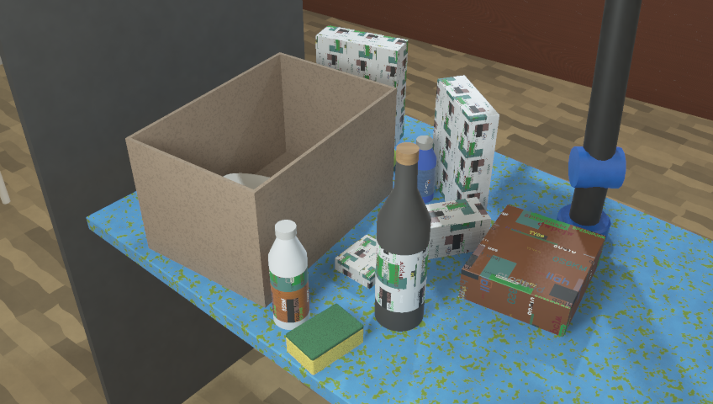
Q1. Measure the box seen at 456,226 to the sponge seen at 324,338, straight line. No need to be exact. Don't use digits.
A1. thirty-one centimetres

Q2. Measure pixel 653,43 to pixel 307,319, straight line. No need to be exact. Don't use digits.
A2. two hundred sixty-four centimetres

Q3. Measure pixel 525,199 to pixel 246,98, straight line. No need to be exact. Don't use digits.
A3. fifty-five centimetres

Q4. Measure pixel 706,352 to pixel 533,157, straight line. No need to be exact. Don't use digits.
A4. one hundred ninety-four centimetres

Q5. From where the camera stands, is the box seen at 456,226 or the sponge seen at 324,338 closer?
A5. the sponge

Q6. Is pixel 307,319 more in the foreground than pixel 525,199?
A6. yes

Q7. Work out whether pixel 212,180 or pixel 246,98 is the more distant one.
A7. pixel 246,98

